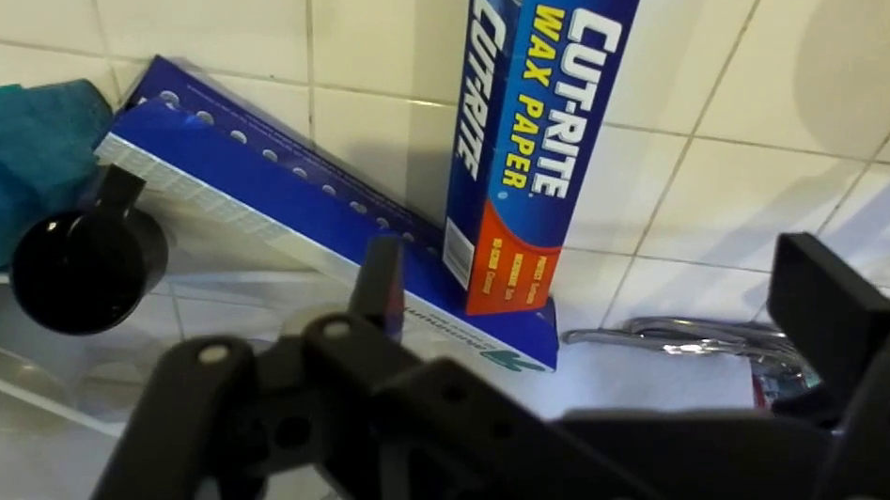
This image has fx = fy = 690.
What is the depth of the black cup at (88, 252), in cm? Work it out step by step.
Physical span ≈ 7.6 cm
Opposite edges: (56, 215), (136, 307)
Span in pixels = sqrt((136 - 56)^2 + (307 - 215)^2) = 122 px
Depth = focal length * physical span / span in pixels = 690 * 7.6 / 122 = 43.0 cm
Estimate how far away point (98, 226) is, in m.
0.431
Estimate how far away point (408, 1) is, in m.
0.349
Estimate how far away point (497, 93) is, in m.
0.309
